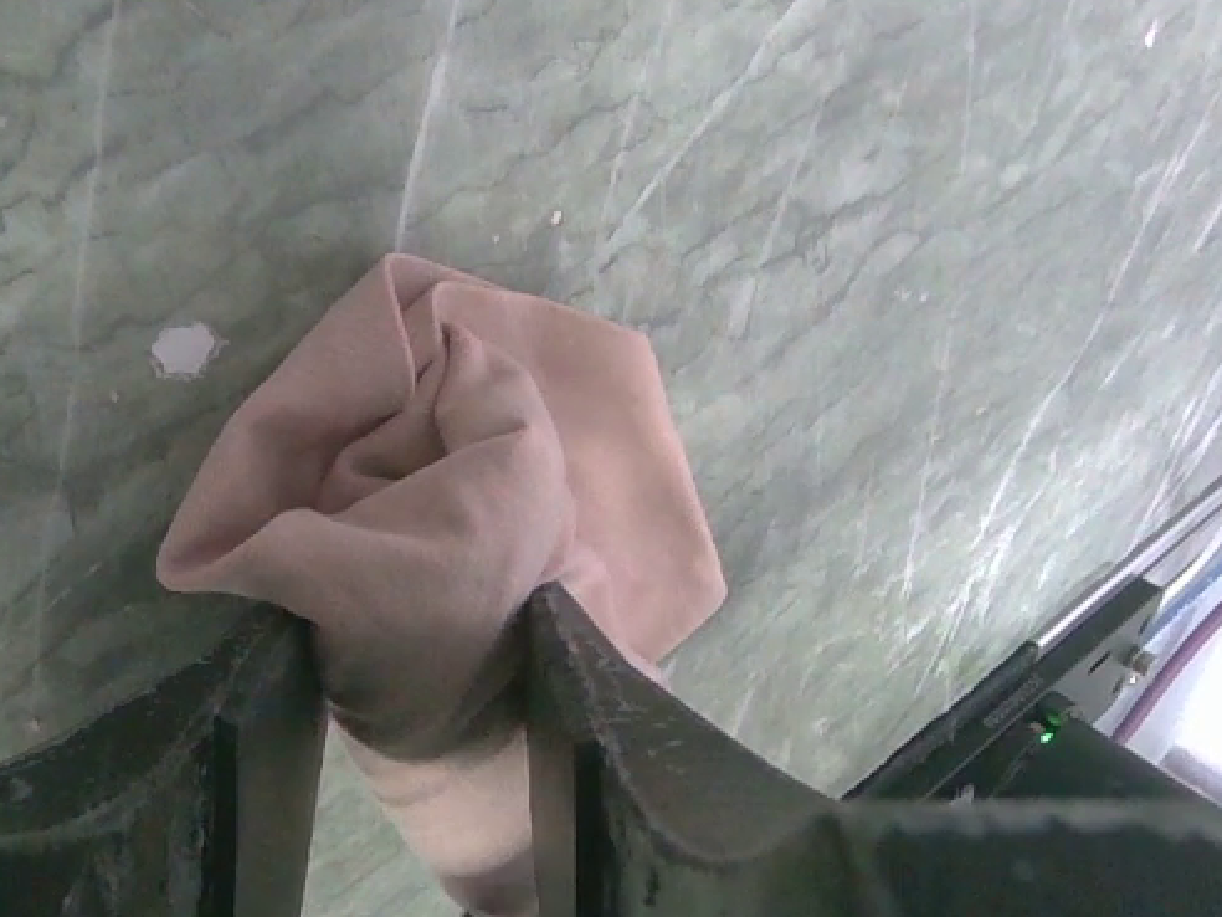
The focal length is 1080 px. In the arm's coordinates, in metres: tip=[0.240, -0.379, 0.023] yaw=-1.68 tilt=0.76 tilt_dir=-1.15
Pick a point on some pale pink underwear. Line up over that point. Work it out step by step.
Pale pink underwear: at (460, 436)
Where the gripper would land: (422, 592)
Gap right in the picture ≈ 0.005 m
Gap up in the picture ≈ 0.025 m
Picture right, in the arm's axes = (cos(yaw), sin(yaw)) = (cos(-1.68), sin(-1.68)) = (-0.109, -0.994)
Picture up, in the arm's axes = (-sin(yaw), cos(yaw)) = (0.994, -0.109)
Move = gap right * picture right + gap up * picture up = 0.005 * (-0.109, -0.994) + 0.025 * (0.994, -0.109) = (0.024, -0.008) m
Target = tip + move = (0.240, -0.379) + (0.024, -0.008) = (0.264, -0.387) m
Distance to move = sqrt(0.024^2 + (-0.008)^2) = 0.025 m
Already lined up (within 0.02 m)? 0.025 >= 0.02, so no
